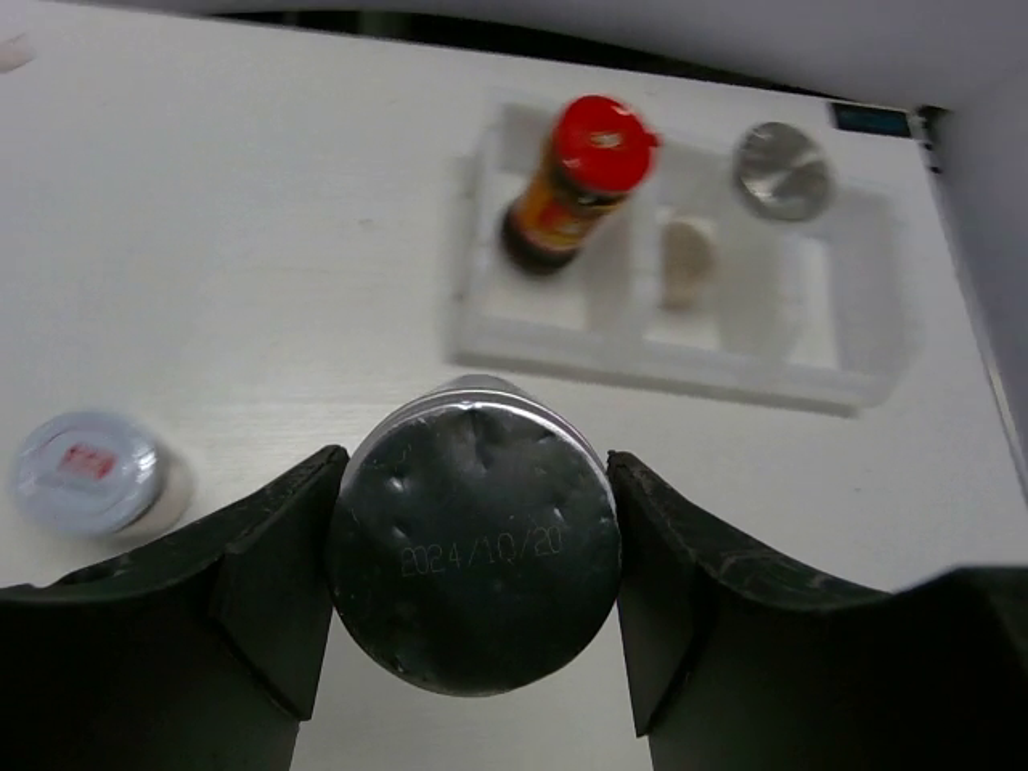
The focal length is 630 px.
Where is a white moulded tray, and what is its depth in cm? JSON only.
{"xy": [771, 378], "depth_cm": 49.1}
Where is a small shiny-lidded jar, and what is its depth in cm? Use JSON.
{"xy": [87, 474], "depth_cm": 29.9}
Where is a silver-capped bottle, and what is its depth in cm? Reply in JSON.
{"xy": [781, 169], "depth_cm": 38.9}
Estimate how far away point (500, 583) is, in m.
0.11
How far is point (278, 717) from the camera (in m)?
0.10
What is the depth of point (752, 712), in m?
0.07
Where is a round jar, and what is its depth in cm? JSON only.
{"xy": [474, 553], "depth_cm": 11.4}
